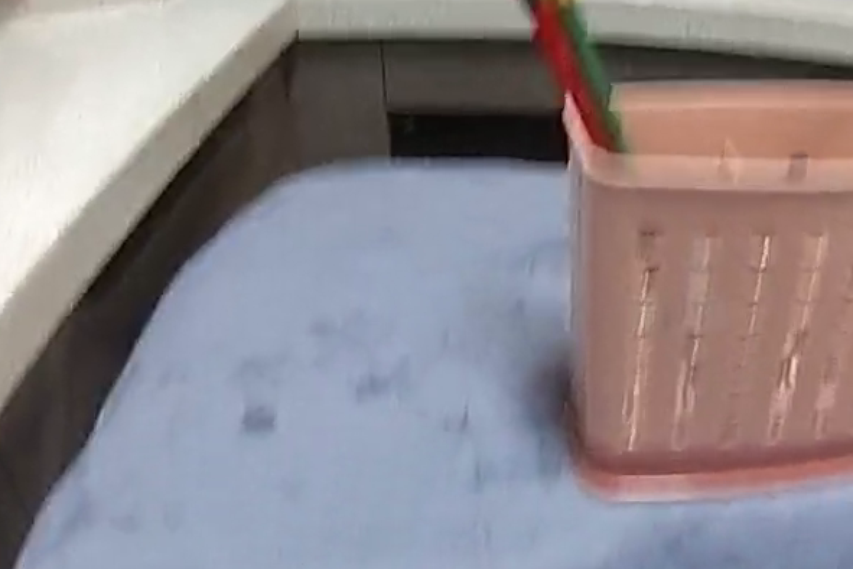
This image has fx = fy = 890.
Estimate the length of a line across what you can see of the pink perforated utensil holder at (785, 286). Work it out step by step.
True size ≈ 15.4 cm
Edges: (800, 80), (813, 462)
Size in pixels = √((813 - 800)² + (462 - 80)²) = 382 px
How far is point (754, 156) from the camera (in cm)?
32.9
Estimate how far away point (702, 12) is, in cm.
71.8
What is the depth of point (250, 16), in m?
0.68
